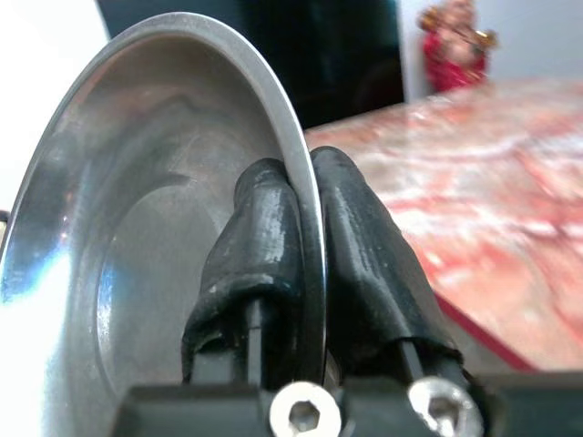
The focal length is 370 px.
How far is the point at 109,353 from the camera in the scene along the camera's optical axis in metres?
0.16

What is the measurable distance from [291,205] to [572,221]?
0.38 metres

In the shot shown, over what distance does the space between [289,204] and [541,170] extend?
19.95 inches

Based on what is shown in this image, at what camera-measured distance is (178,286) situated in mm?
136

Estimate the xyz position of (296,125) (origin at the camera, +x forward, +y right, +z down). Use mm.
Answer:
(78, 1, -19)

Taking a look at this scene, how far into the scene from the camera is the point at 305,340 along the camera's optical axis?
6.7 centimetres

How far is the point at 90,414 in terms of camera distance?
15.3 cm

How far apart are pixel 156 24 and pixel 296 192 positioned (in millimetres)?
93

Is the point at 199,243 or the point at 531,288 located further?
the point at 531,288

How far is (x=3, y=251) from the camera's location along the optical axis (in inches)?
7.08

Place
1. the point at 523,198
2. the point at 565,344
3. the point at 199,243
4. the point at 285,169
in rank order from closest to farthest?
the point at 285,169, the point at 199,243, the point at 565,344, the point at 523,198

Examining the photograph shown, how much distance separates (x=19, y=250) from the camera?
0.18 meters

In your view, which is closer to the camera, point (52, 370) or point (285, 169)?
point (285, 169)

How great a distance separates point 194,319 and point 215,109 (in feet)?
0.28

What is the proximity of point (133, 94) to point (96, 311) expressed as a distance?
0.335ft

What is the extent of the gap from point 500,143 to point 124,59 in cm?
58.0

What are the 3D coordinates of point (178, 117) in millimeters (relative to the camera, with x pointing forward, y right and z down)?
(149, -46, -39)

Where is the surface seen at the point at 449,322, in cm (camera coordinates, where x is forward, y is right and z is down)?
(27.5, 12.0, 8.2)

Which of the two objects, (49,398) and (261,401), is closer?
(261,401)

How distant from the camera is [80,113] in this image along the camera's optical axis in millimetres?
171

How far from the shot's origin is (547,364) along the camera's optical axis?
0.21 m

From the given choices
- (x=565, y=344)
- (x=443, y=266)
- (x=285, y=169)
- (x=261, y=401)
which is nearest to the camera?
(x=261, y=401)

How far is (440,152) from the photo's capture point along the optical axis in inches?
23.24
